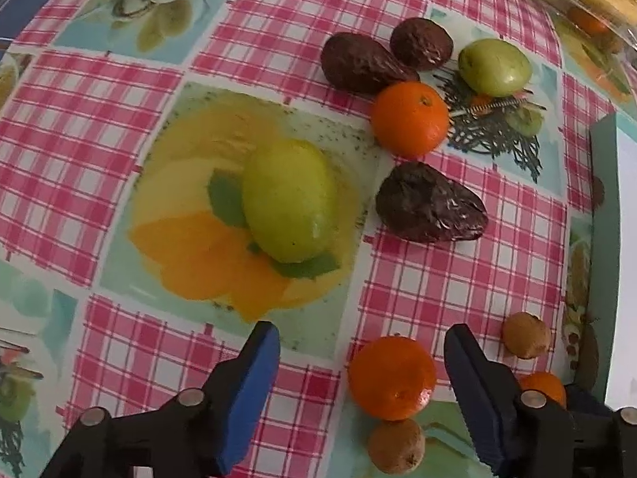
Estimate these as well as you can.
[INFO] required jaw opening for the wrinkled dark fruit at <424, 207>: 2.9 cm
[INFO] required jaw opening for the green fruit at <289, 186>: 3.4 cm
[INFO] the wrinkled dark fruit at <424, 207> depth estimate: 13.3 cm
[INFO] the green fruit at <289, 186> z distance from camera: 12.0 cm
